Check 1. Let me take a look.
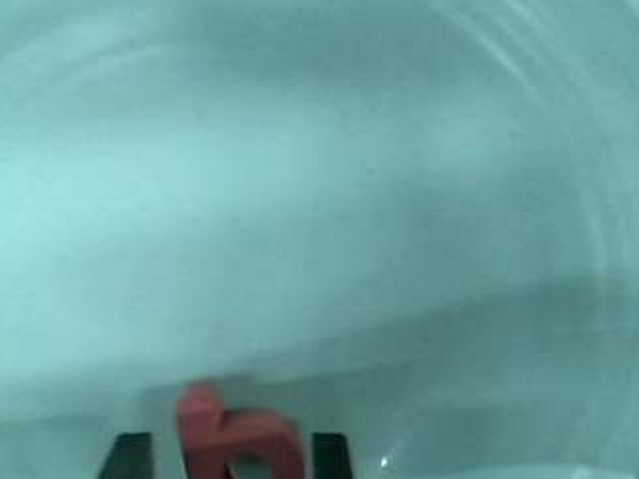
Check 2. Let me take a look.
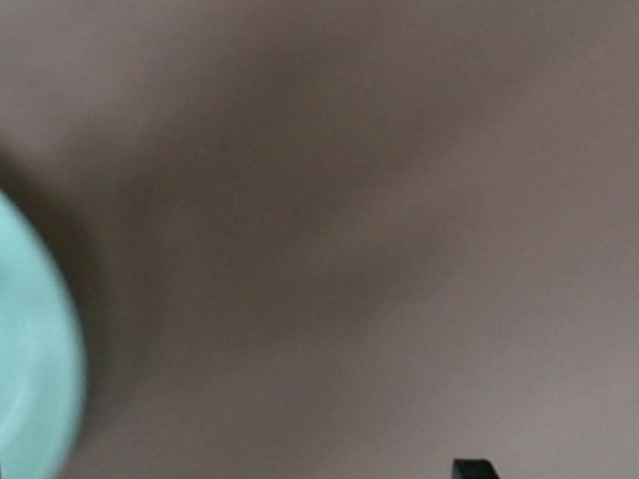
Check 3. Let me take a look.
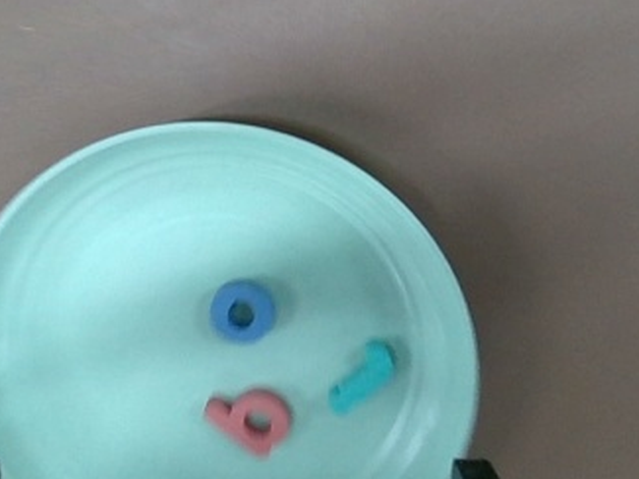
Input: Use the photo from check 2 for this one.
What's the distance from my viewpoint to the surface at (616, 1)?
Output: 0.261 m
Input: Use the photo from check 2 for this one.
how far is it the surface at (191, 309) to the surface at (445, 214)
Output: 0.099 m
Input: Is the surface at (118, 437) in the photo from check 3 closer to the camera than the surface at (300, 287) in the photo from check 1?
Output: no
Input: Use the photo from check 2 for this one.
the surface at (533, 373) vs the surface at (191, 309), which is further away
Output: the surface at (533, 373)
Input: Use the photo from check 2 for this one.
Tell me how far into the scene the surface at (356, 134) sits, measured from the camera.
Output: 0.262 m
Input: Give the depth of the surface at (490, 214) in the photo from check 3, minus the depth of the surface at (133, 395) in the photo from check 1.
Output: 0.132 m
